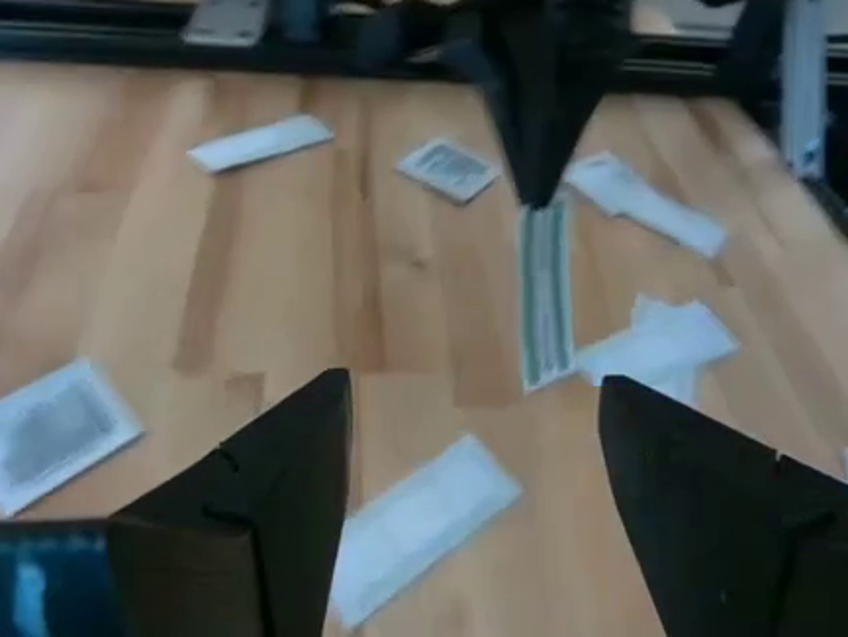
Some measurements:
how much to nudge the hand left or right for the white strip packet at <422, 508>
Left by 1.2 centimetres
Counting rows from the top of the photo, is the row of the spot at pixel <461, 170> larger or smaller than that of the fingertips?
Smaller
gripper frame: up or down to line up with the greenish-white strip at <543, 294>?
Down
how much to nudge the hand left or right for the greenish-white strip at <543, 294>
Right by 4.2 centimetres
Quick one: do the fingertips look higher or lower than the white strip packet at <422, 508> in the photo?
Higher
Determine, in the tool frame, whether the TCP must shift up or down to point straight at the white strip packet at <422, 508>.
Down
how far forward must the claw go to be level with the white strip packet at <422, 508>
Roughly 11.4 centimetres
